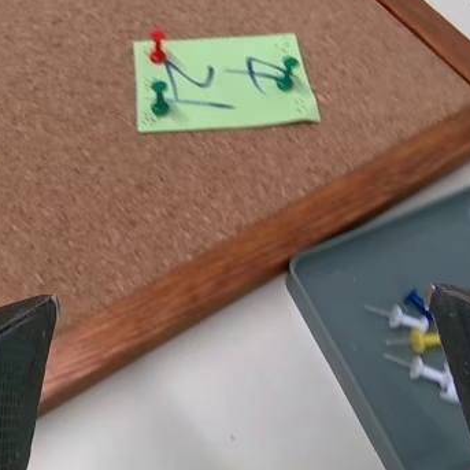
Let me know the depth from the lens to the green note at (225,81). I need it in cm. Roughly 24.0 cm from the viewpoint.
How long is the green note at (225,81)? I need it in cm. Around 7.6 cm long.
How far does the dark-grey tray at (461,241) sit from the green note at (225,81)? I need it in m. The distance is about 0.120 m.
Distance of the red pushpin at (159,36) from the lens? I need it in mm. 241 mm.
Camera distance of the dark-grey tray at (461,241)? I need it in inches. I'd say 8.4 in.
